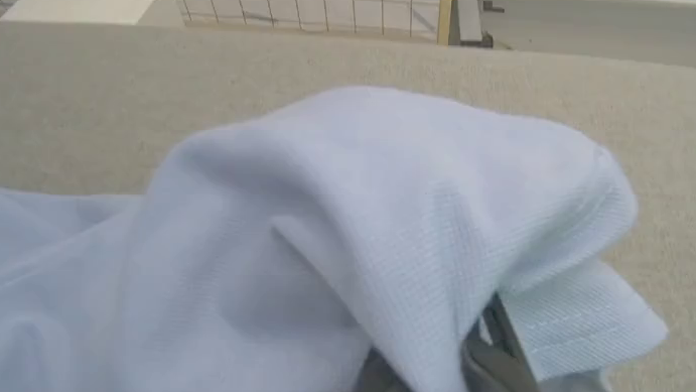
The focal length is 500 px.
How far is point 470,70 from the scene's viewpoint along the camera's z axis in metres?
0.356

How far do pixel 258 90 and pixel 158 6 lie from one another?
627 mm

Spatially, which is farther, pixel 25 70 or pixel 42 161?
pixel 25 70

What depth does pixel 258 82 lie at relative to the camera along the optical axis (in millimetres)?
353

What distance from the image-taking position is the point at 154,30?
0.409m

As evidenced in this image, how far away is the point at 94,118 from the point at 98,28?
0.119 m

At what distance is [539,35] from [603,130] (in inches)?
30.97

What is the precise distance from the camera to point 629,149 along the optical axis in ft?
0.964

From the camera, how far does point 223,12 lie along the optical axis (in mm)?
930

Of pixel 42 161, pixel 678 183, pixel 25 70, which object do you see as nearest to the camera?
pixel 678 183

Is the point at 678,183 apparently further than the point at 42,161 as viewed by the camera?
No

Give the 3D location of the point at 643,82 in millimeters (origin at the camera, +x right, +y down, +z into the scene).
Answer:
(217, -85, 344)

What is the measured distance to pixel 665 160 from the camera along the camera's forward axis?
0.288 metres

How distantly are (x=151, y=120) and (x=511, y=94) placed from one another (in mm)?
231

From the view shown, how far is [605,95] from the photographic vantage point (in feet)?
1.093

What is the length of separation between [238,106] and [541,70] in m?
0.214

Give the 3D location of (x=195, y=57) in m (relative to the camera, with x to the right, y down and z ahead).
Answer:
(-0.105, -0.097, 0.379)

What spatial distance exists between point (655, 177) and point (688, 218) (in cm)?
3.2

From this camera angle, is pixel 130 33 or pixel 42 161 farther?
pixel 130 33

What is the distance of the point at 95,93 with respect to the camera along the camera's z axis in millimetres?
350

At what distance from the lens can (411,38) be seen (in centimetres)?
89.7

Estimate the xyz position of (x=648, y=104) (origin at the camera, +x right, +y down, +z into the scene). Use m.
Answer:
(0.210, -0.065, 0.325)

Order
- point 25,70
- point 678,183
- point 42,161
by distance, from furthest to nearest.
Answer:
point 25,70
point 42,161
point 678,183
